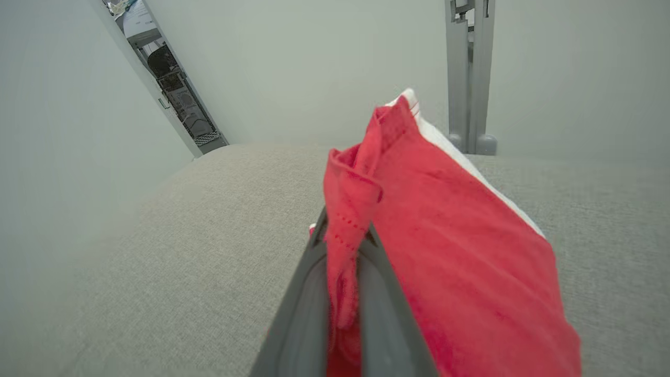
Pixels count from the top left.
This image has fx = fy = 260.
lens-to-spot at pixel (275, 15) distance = 0.649 m
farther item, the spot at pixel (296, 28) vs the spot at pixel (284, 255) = the spot at pixel (296, 28)
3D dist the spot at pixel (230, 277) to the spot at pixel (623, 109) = 0.643 m
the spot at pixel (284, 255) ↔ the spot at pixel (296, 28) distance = 0.605 m
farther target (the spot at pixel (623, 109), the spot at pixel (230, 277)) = the spot at pixel (623, 109)
